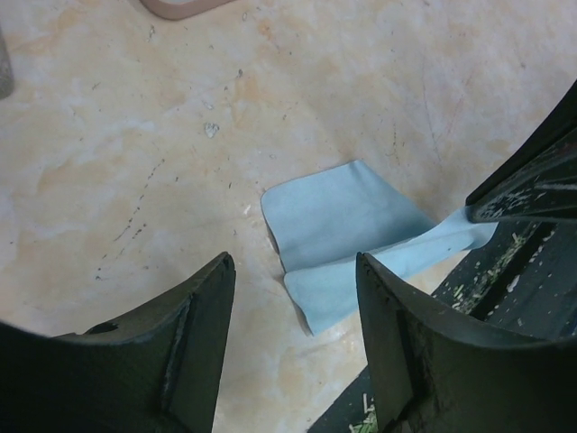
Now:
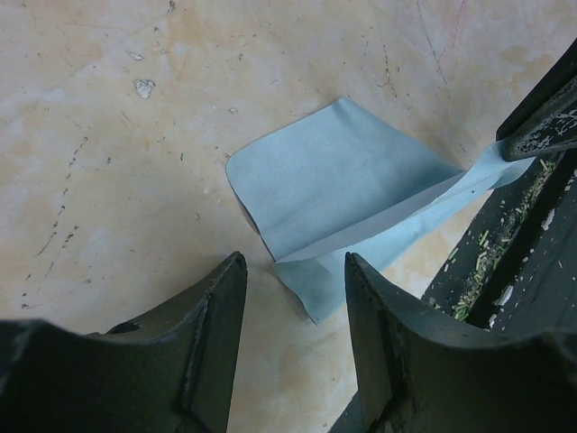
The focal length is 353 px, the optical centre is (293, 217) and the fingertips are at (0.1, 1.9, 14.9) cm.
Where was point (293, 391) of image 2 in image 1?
[287, 386]
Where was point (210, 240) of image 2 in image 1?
[240, 252]
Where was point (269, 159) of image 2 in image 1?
[294, 197]
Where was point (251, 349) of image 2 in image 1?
[260, 345]
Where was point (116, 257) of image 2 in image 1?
[170, 253]
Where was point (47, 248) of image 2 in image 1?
[121, 237]
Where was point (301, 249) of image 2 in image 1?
[308, 270]
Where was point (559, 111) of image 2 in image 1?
[508, 191]
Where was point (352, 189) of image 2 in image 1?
[354, 231]
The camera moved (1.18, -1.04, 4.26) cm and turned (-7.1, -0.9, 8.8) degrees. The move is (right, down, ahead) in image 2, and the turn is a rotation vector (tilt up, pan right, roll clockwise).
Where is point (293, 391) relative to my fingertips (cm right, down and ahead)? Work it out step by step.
Same point in image 1: (287, 386)
Lens distortion: small
Corrected for the turn = (287, 386) rotated by (7.1, 0.9, -8.8) degrees = (314, 334)
Disparity in y = 334 - 391 = -57 px
Pixels from centre = 334 - 217 = 117 px
Depth = (focal length * move down - pixels from centre * move ahead) / disparity = (353 * (-1.04) - 117 * 4.26) / (-57) = (-367.12 - 498.42) / (-57) = -865.54 / (-57) = 15.2 cm
Right of the camera = (x - centre x) * depth / focal length = (293 - 293) * 15.2 / 353 = 0.0 cm
Down from the camera = (y - centre y) * depth / focal length = (391 - 217) * 15.2 / 353 = 7.5 cm
From the fingertips = (right, down, depth) - fingertips = (0.0, 7.5, 15.2) - (0.1, 1.9, 14.9) = (-0.1, 5.6, 0.3) cm
Between the fingers? no
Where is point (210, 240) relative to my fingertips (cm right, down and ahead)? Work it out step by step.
Same point in image 1: (240, 252)
Lens distortion: small
Corrected for the turn = (240, 252) rotated by (7.1, 0.9, -8.8) degrees = (249, 215)
Disparity in x = 249 - 210 = 39 px
Pixels from centre = 249 - 293 = -44 px
Depth = (focal length * move right - pixels from centre * move ahead) / disparity = (353 * 1.18 - (-44) * 4.26) / 39 = (416.54 - (-187.44)) / 39 = 603.98 / 39 = 15.5 cm
Right of the camera = (x - centre x) * depth / focal length = (210 - 293) * 15.5 / 353 = -3.6 cm
Down from the camera = (y - centre y) * depth / focal length = (240 - 217) * 15.5 / 353 = 1.0 cm
From the fingertips = (right, down, depth) - fingertips = (-3.6, 1.0, 15.5) - (0.1, 1.9, 14.9) = (-3.7, -0.9, 0.6) cm
Between the fingers? maybe
